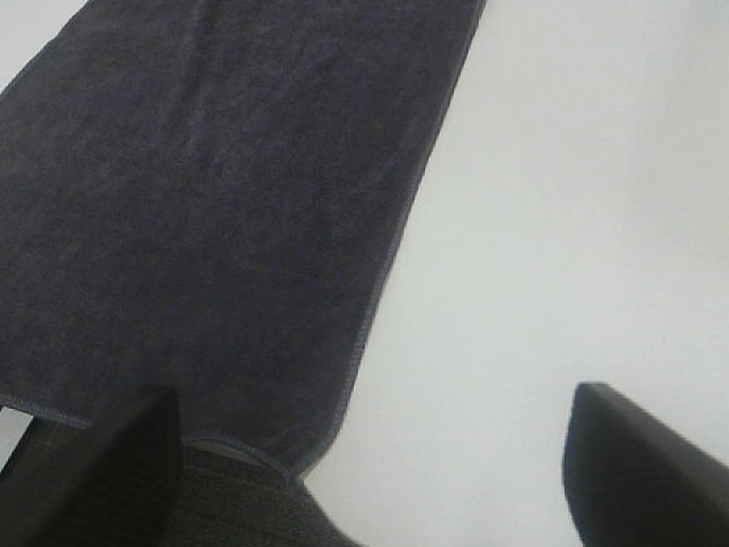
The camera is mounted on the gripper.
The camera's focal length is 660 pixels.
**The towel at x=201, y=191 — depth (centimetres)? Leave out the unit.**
41.7

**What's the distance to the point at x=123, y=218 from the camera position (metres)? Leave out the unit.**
0.406

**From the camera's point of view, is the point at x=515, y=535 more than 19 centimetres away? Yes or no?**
yes

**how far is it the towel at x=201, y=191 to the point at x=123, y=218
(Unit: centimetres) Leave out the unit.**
5.0

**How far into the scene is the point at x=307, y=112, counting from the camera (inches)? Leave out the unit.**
17.7

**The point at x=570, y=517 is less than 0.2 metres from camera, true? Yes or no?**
no

